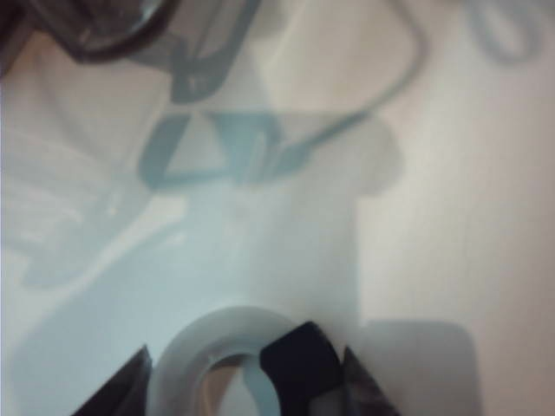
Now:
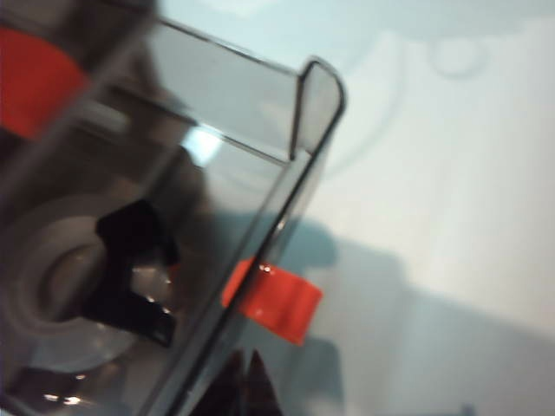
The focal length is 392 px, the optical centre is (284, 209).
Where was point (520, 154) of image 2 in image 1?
out of view
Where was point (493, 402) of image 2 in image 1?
[508, 55]
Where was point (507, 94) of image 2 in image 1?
out of view
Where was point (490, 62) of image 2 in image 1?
out of view
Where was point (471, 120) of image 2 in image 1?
out of view
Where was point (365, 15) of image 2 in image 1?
out of view
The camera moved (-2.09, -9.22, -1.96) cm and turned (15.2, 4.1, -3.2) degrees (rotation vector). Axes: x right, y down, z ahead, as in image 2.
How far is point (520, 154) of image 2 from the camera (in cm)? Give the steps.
Same point in image 1: out of view, so can't triangulate
Depth by eye ≈ 23.3 cm
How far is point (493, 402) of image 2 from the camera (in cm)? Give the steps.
Same point in image 1: (508, 55)
Lens distortion: small
With the camera's turn undone = (508, 55) rotated by (-15.2, -4.1, 3.2) degrees = (465, 180)
Parallax in y = 180 - 402 = -222 px
Pixels from centre = 180 - 209 = -29 px
Depth = (focal length × move down - pixels from centre × move ahead) / parallax = (392 × (-9.22) - (-29) × (-1.96)) / (-222) = (-3614.24 - 56.84) / (-222) = -3671.08 / (-222) = 16.5 cm
